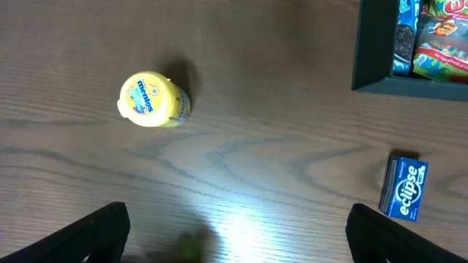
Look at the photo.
### Compute the x-y correction (tool frame, no approach) needed to point the gripper at the Oreo packet at (412, 15). Use cm. Number only. Count right and up as positive.
+20.2, +7.3

### Depth estimate for the small yellow mint tub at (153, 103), please. Use cm. Number only.
23.2

### Is the Oreo packet at (412, 15) still farther away than 60 cm along the line the tool tip is pointing? True or false?
false

### Test item: indicate whether the small yellow mint tub is located left or right of the gripper.
left

